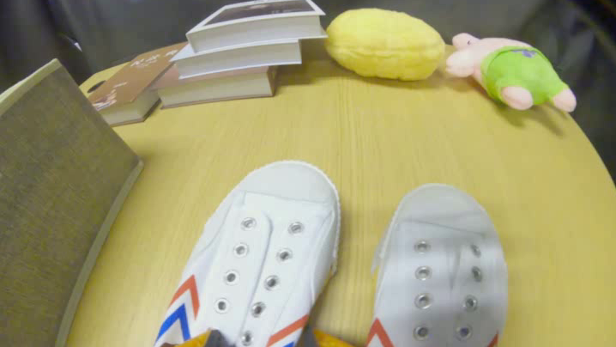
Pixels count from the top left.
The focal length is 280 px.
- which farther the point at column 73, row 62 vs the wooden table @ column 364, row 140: point at column 73, row 62
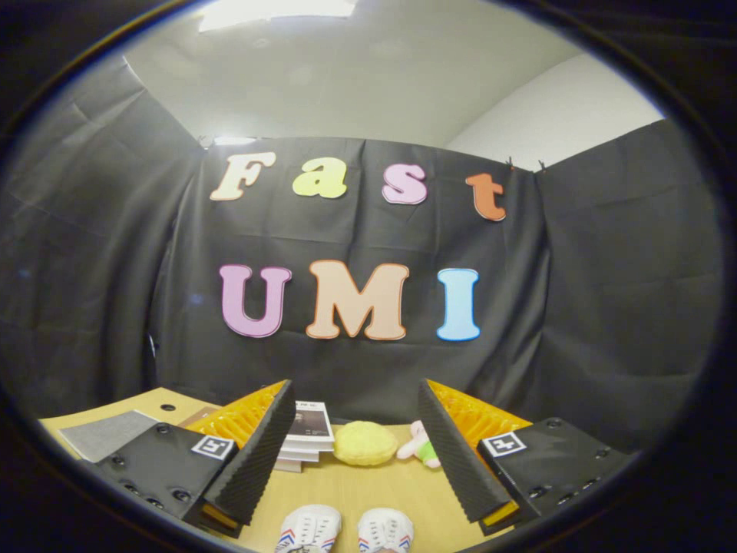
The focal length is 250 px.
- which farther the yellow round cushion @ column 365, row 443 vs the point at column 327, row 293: point at column 327, row 293
